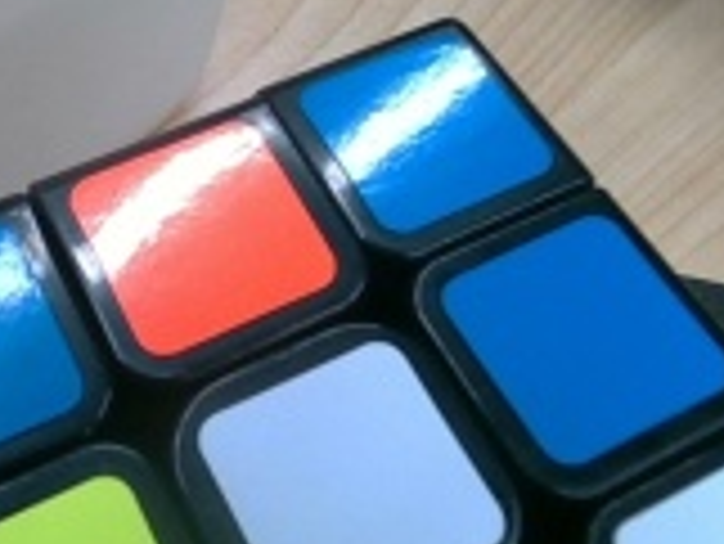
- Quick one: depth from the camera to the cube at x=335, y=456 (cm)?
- approx. 6.8 cm
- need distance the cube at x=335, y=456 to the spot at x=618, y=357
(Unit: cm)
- approx. 2.2 cm
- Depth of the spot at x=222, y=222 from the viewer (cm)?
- approx. 7.5 cm
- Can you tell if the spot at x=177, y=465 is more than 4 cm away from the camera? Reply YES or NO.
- YES
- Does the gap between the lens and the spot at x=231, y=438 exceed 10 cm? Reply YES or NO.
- NO
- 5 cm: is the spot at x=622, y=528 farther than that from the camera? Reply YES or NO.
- YES
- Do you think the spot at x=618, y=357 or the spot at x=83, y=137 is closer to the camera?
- the spot at x=618, y=357
